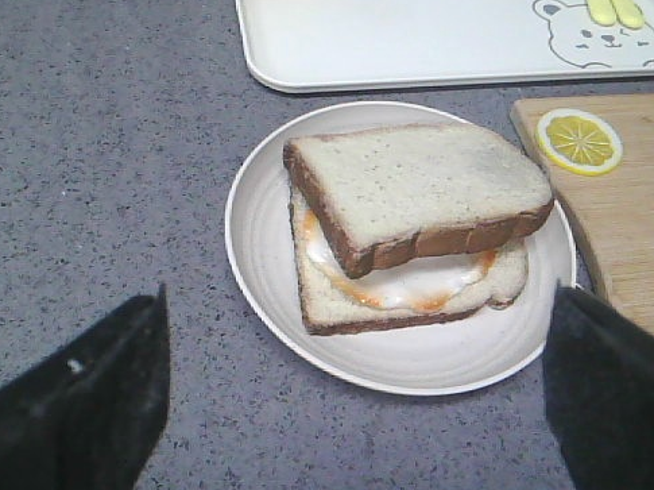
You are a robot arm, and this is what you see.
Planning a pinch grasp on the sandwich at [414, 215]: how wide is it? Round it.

It's about 6 inches across.

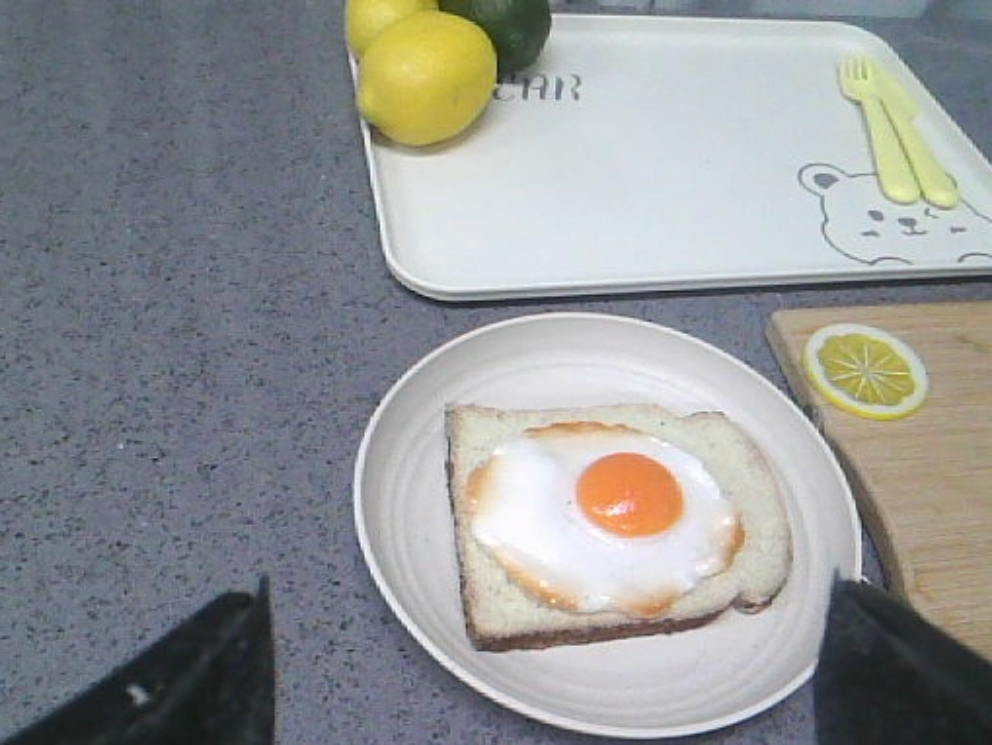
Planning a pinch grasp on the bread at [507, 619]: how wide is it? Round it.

It's about 5 inches across.

